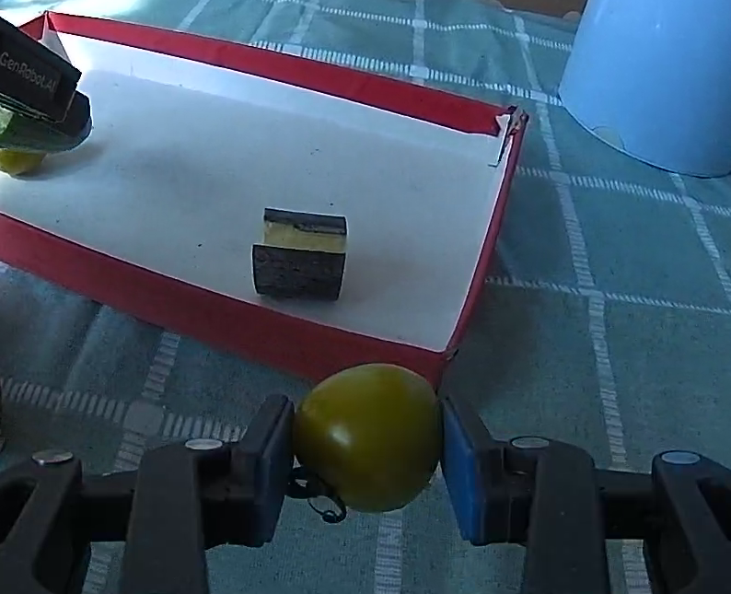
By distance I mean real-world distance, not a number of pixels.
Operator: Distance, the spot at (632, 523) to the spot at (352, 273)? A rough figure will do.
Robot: about 225 mm
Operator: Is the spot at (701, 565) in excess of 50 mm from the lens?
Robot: yes
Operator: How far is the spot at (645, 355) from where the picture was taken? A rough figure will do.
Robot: about 296 mm
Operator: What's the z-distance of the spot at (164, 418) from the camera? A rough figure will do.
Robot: about 238 mm
